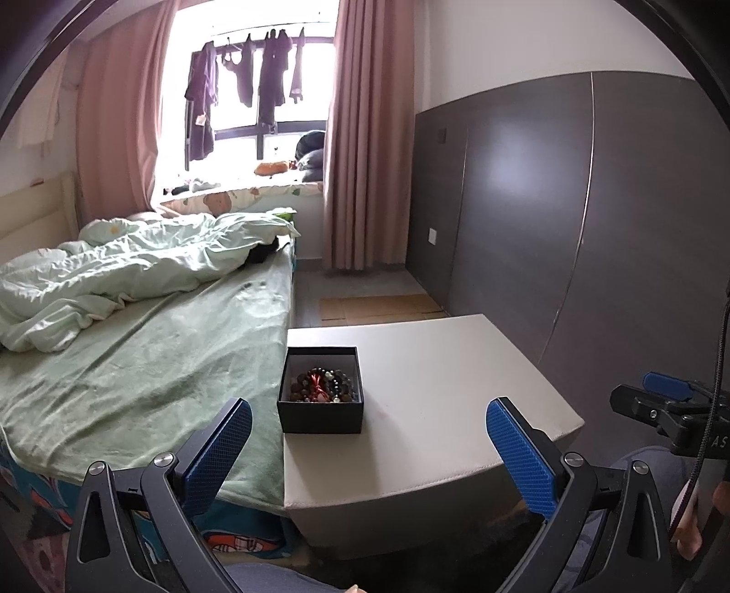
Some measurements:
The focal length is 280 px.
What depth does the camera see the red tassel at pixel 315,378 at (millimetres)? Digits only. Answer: 367
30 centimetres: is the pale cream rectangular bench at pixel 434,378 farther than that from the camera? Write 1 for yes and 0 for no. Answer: 1
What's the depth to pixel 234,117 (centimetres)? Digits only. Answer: 198
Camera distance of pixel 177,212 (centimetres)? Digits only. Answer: 155
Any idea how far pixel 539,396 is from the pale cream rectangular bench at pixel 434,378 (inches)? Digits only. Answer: 7
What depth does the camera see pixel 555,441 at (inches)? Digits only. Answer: 12
